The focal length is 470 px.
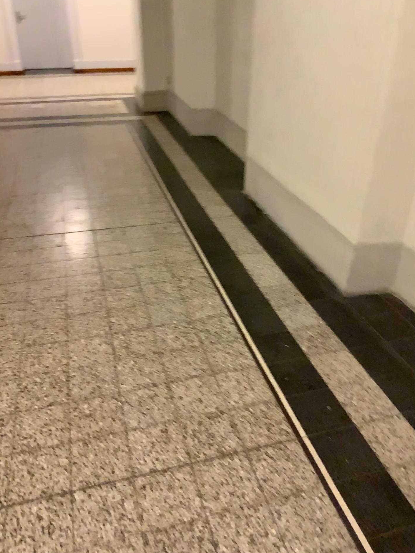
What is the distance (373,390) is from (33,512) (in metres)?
1.34

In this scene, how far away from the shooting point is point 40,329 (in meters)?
2.27

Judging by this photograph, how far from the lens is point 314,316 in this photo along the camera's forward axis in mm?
2398

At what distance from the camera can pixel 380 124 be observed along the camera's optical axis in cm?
213

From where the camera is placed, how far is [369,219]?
2.37m

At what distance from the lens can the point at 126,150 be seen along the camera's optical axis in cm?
480

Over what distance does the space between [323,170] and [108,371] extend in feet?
5.38

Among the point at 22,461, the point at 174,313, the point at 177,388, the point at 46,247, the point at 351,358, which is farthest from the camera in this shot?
the point at 46,247

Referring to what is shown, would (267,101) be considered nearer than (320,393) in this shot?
No

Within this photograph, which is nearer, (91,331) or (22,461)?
(22,461)

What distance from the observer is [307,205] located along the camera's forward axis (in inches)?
116

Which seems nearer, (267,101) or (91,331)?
(91,331)

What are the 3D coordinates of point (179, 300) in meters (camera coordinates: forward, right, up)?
(2.51, -0.15, -0.13)

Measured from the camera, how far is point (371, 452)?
1.69 metres

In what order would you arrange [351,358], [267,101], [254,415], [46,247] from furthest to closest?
1. [267,101]
2. [46,247]
3. [351,358]
4. [254,415]

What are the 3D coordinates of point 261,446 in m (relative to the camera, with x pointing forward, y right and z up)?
(1.71, 0.19, -0.61)

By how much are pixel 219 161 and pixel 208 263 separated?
2008mm

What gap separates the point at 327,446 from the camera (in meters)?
1.71

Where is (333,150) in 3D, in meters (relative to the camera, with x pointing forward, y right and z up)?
(2.56, 0.69, 0.69)

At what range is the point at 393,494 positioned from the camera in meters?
1.55

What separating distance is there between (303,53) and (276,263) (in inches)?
48.8

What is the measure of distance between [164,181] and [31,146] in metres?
1.78

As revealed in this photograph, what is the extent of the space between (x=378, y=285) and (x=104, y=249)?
1.65 metres
